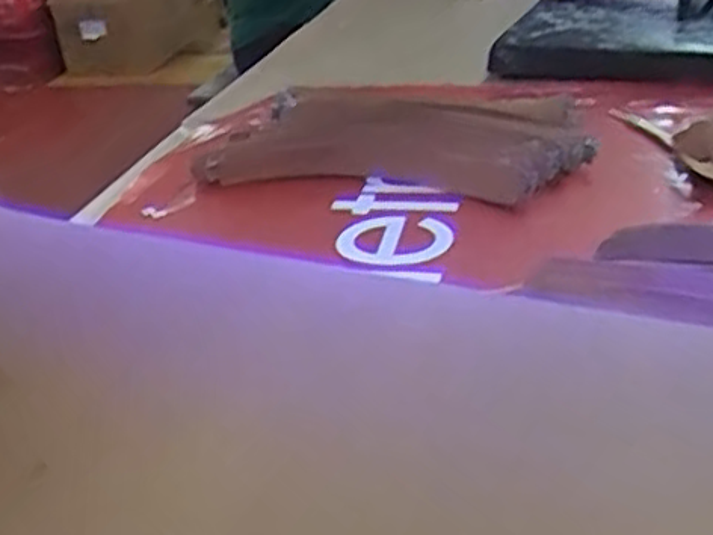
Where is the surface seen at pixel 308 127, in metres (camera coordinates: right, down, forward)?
(-0.029, -0.085, 0.565)

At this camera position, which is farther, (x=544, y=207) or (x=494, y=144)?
(x=494, y=144)

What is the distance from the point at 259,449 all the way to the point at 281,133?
0.406 meters

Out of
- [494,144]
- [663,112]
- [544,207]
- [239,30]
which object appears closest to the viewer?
[544,207]

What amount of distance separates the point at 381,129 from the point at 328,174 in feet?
0.172

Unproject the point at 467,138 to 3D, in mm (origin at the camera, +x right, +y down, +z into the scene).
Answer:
(63, -73, 528)

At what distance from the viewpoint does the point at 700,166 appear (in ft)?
1.533

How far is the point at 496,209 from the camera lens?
0.476 metres

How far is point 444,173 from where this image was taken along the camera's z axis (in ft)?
1.651

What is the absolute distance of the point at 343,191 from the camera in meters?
0.493

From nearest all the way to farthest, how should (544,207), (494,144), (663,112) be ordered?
1. (544,207)
2. (494,144)
3. (663,112)

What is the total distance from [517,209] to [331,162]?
11.7cm

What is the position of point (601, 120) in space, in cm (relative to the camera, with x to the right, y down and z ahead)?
(14.9, -9.0, 56.8)

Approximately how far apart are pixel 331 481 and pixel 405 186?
340 millimetres

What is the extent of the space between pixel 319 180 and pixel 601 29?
0.307 m

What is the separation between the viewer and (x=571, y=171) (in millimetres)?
490

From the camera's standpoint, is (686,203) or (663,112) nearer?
(686,203)

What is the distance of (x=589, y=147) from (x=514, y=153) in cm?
4.3

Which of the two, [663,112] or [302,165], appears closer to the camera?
[302,165]

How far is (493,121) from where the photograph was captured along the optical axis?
539 millimetres

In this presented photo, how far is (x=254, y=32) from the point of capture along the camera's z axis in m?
1.246

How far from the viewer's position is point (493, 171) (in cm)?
48.2

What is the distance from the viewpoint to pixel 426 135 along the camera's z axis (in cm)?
53.4
